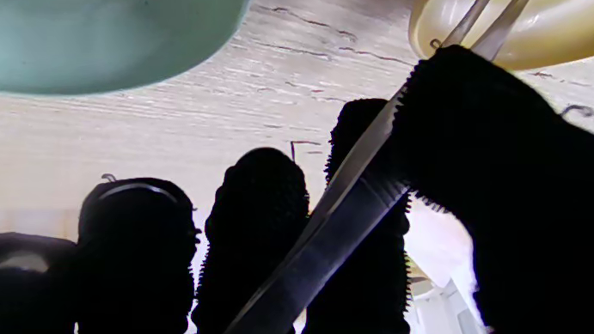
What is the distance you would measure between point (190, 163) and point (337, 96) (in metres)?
0.127

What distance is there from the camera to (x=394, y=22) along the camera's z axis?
165 millimetres

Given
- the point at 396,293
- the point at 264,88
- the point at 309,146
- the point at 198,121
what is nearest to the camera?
the point at 396,293

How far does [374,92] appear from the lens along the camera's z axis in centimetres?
22.6

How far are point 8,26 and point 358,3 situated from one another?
10.2 cm

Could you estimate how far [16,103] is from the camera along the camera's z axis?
0.183m

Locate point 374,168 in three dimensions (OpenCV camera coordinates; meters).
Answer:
(0.014, 0.000, 0.092)

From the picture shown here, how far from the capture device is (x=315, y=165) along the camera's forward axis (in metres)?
0.353

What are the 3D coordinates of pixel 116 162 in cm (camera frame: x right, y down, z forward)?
(-11.4, -0.3, 28.3)

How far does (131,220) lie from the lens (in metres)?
0.087

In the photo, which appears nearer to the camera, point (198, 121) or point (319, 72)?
point (319, 72)

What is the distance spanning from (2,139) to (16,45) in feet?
0.412

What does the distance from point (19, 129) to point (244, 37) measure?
0.129m

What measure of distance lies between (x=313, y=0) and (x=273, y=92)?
68 mm

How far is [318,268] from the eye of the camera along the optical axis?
0.091m

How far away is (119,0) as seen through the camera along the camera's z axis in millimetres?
118

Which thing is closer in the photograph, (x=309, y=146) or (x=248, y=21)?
(x=248, y=21)

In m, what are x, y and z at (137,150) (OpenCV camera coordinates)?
(-0.093, -0.010, 0.265)

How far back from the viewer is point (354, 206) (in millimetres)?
92

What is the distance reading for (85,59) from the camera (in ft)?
0.428

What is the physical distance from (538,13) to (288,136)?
0.474 feet

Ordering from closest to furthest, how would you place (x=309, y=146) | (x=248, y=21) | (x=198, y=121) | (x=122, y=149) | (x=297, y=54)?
(x=248, y=21) → (x=297, y=54) → (x=198, y=121) → (x=122, y=149) → (x=309, y=146)

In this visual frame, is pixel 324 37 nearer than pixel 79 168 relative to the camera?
Yes
